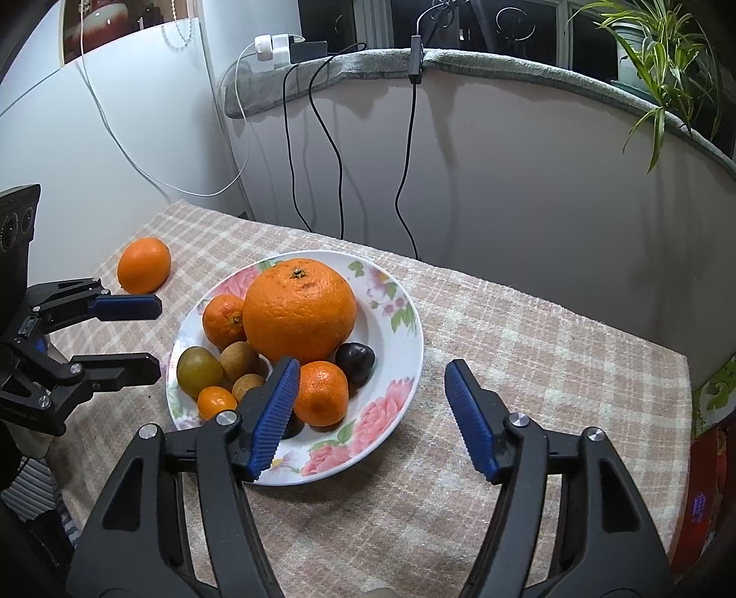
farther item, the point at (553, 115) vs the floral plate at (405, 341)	point at (553, 115)
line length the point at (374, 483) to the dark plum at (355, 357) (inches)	3.1
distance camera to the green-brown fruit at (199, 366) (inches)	5.8
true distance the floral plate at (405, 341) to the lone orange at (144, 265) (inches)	11.7
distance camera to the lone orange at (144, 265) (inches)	9.7
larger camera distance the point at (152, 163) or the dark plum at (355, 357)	point at (152, 163)
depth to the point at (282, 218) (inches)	24.5
